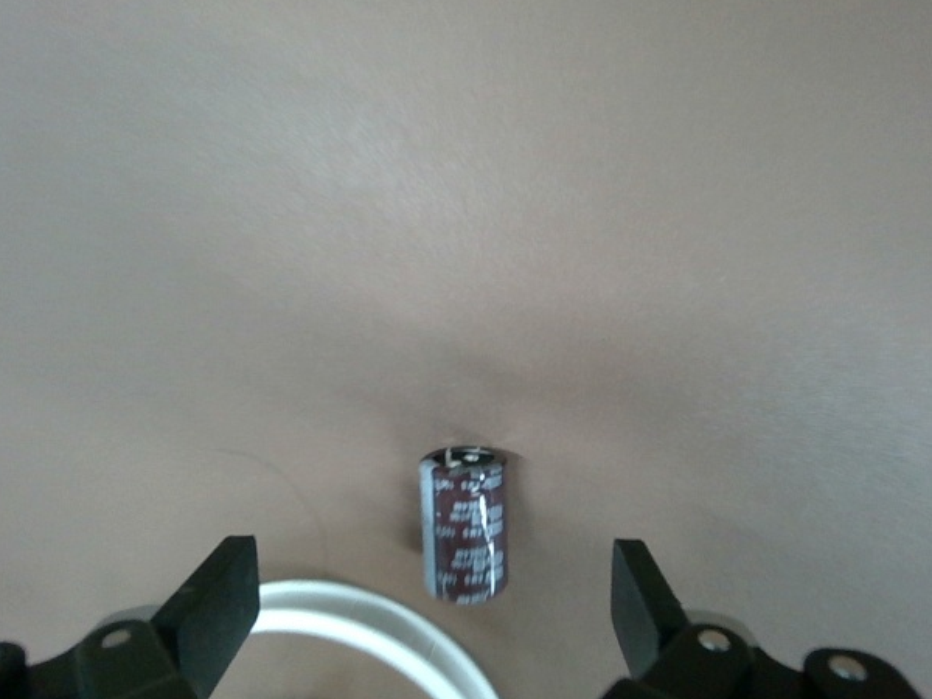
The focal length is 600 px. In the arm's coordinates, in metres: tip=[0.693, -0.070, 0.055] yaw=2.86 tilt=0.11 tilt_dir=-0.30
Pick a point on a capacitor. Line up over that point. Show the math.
Capacitor: at (463, 528)
Where the gripper would land: (452, 523)
Offset right in the image ≈ 0.003 m
Offset up in the image ≈ -0.001 m
Image right, in the arm's axes = (cos(yaw), sin(yaw)) = (cos(2.86), sin(2.86)) = (-0.961, 0.278)
Image up, in the arm's axes = (-sin(yaw), cos(yaw)) = (-0.278, -0.961)
Move = offset right × image right + offset up × image up = 0.003 × (-0.961, 0.278) + (-0.001) × (-0.278, -0.961) = (-0.003, 0.002) m
Target = tip + move = (0.693, -0.070) + (-0.003, 0.002) = (0.690, -0.068) m
Distance to move = √((-0.003)² + 0.002²) = 0.004 m
Lined up to begin with (within 0.02 m)? 0.004 < 0.02, so yes
